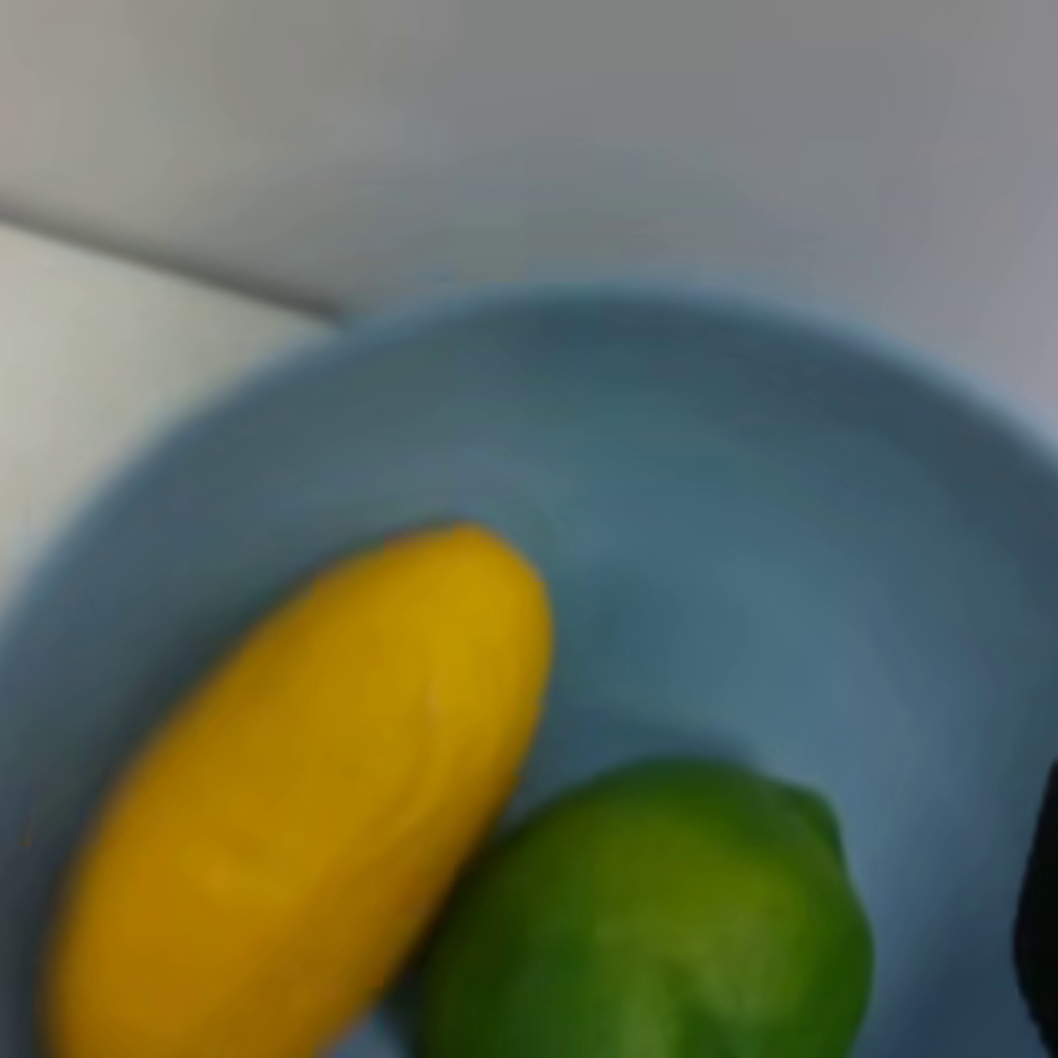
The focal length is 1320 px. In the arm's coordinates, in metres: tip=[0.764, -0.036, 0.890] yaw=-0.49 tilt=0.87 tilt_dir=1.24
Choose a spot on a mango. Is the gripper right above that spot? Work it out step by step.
Mango: at (300, 794)
Where the gripper would land: (595, 1005)
Gap right in the image ≈ -0.041 m
Gap up in the image ≈ 0.030 m
Image right, in the arm's axes = (cos(yaw), sin(yaw)) = (cos(-0.49), sin(-0.49)) = (0.882, -0.471)
Image up, in the arm's axes = (-sin(yaw), cos(yaw)) = (0.471, 0.882)
Move = gap right × image right + gap up × image up = -0.041 × (0.882, -0.471) + 0.030 × (0.471, 0.882) = (-0.022, 0.046) m
New position = tip + move = (0.764, -0.036) + (-0.022, 0.046) = (0.742, 0.010) m
Distance to move = √((-0.022)² + 0.046²) = 0.051 m
Lined up (within 0.02 m)? 0.051 ≥ 0.02, so no
